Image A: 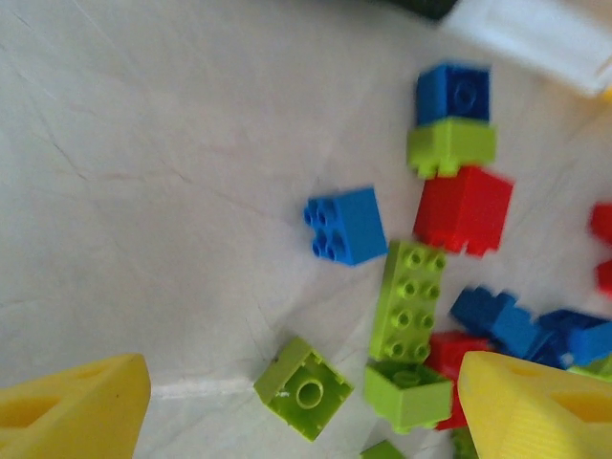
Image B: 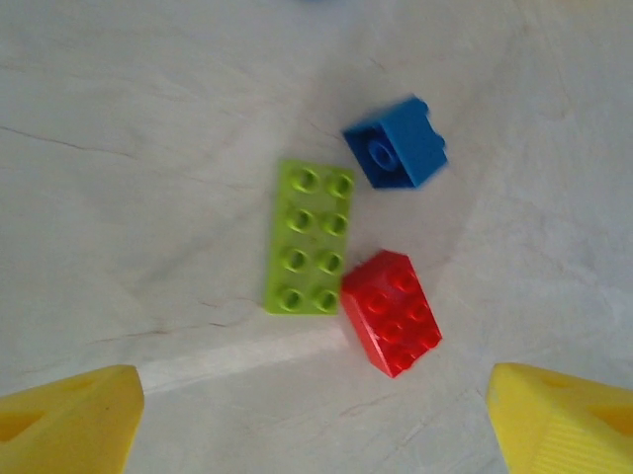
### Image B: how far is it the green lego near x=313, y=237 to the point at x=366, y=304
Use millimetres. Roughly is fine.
36 mm

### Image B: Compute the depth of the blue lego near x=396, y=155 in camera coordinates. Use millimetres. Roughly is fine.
155 mm

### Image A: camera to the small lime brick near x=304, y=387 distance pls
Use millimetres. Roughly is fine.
173 mm

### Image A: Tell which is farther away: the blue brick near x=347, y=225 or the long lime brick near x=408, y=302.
The long lime brick

